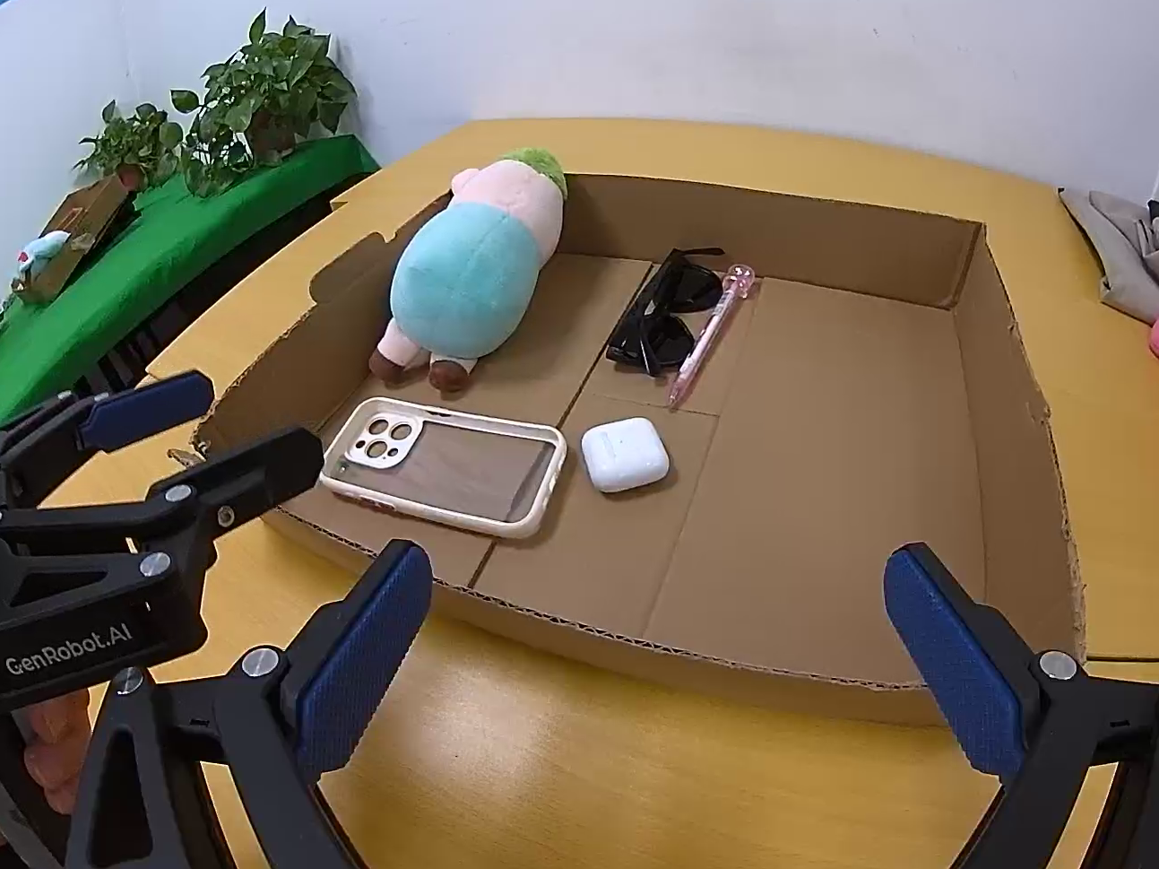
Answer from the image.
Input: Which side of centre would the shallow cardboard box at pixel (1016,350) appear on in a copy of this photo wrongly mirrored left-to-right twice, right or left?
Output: right
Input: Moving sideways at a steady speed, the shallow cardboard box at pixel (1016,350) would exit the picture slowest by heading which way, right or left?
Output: left
